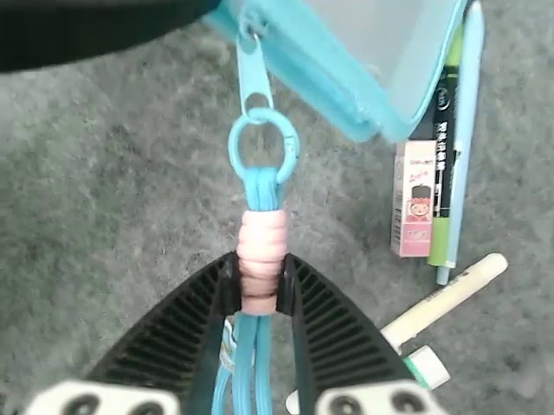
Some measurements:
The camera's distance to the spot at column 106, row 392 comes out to 0.072 m.
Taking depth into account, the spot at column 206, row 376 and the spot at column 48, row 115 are 0.165 m apart.
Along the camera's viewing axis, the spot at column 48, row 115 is 0.193 m out.
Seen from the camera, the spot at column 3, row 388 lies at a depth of 0.208 m.
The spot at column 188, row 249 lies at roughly 0.205 m from the camera.
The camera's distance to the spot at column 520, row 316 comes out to 0.221 m.
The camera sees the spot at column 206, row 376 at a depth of 0.092 m.
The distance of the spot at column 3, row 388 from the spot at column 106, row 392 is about 0.192 m.
